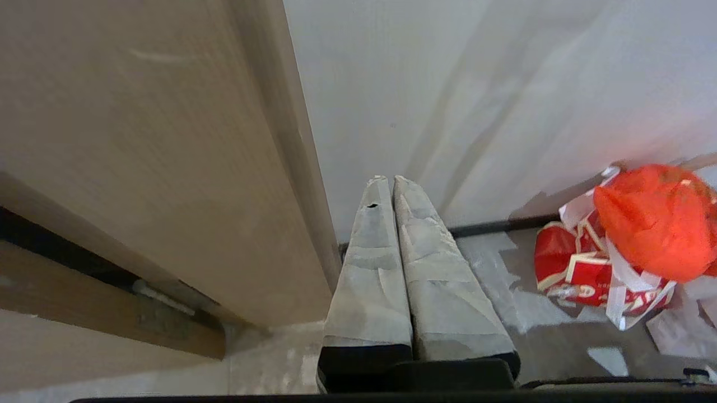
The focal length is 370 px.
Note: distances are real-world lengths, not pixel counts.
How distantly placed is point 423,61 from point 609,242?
1.527ft

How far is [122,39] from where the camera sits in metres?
0.165

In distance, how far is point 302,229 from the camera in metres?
0.361

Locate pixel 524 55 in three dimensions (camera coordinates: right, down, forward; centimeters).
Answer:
(18.7, -17.1, 41.4)

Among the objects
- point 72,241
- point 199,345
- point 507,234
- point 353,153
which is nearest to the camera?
point 72,241

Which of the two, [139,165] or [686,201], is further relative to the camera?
[686,201]

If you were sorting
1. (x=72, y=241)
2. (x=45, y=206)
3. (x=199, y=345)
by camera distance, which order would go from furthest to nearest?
1. (x=199, y=345)
2. (x=72, y=241)
3. (x=45, y=206)

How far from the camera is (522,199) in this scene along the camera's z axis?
759 millimetres

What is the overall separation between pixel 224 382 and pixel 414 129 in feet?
2.033

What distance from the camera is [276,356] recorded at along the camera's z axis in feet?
2.459

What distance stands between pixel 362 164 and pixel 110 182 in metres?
0.359

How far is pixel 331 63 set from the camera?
38.9 cm

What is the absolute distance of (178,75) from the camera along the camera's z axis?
0.186m

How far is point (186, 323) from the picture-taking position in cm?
60.7

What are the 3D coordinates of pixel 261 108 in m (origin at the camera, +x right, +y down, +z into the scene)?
(-0.058, -0.057, 0.213)

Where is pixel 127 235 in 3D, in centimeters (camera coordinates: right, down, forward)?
(-21.6, 2.9, 33.6)

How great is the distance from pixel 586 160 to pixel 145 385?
0.949 m

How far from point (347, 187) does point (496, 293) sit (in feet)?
1.446

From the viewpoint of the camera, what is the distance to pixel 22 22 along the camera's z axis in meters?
0.154

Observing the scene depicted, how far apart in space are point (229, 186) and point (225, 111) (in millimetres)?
83

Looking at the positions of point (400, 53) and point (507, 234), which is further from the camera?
point (507, 234)

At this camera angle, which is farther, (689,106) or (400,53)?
(689,106)

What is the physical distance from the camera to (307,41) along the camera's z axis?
1.181 feet
